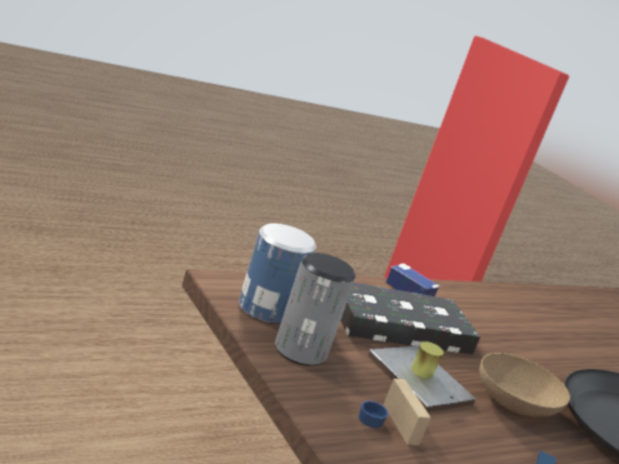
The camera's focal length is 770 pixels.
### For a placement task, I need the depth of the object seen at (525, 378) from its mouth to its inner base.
3.1cm

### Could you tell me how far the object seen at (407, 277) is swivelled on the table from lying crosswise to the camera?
44°

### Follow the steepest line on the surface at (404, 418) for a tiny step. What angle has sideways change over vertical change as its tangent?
0°

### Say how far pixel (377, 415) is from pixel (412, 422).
4.7cm

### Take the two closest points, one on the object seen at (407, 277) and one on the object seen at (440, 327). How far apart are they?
2.4cm

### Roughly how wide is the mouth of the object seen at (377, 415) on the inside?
2.8cm

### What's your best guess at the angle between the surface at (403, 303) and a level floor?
0°

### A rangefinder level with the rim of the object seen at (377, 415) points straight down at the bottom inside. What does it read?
1.1cm

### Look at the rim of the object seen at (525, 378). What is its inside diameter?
11.7cm

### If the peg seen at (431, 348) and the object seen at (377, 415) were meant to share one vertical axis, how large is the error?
14.3cm

